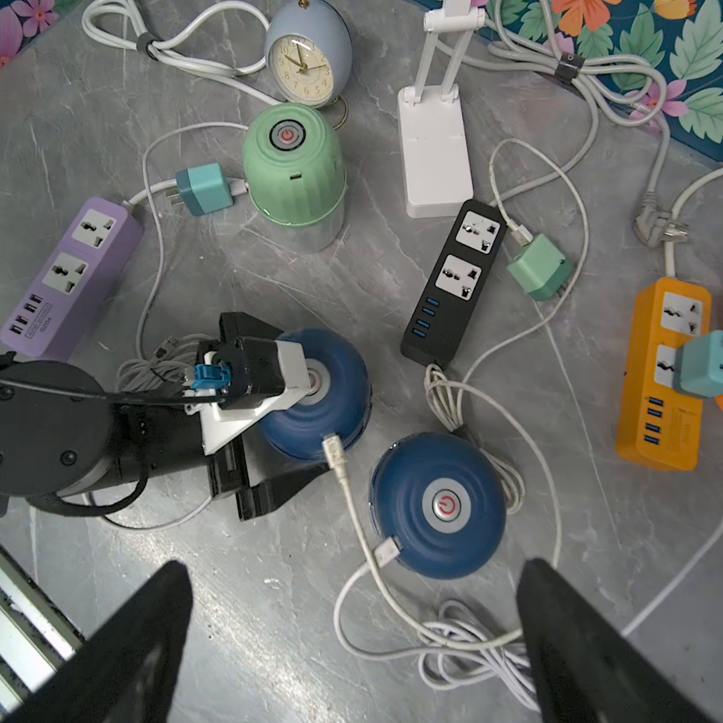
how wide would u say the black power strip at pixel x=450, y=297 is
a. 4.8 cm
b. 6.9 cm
a
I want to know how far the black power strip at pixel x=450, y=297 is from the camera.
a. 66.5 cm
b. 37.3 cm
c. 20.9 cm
b
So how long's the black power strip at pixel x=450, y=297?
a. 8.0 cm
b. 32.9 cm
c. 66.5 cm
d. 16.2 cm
d
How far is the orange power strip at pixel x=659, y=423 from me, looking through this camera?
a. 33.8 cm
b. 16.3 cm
a
